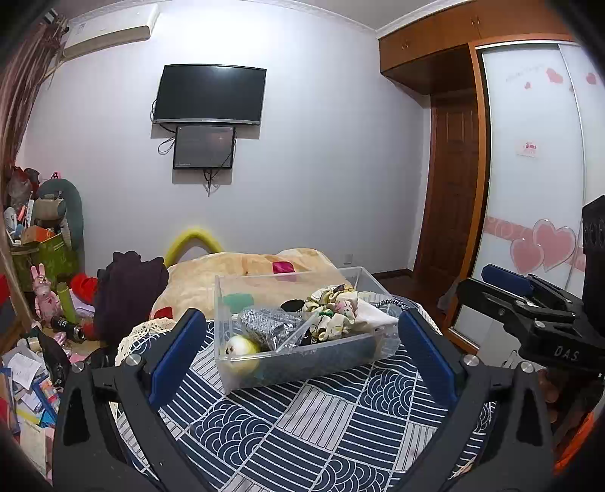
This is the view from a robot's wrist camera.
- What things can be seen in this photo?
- A clear bin of assorted items on a patterned cloth, two wall-mounted screens, an air conditioner, a pink rabbit toy, a dark garment, a beige cover and a wardrobe with heart designs.
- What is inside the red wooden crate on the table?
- The container is clear plastic, not red wood.
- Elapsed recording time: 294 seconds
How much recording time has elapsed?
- 294 seconds
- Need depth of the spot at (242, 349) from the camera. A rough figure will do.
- Approximately 0.2 meters
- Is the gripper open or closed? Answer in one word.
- Open
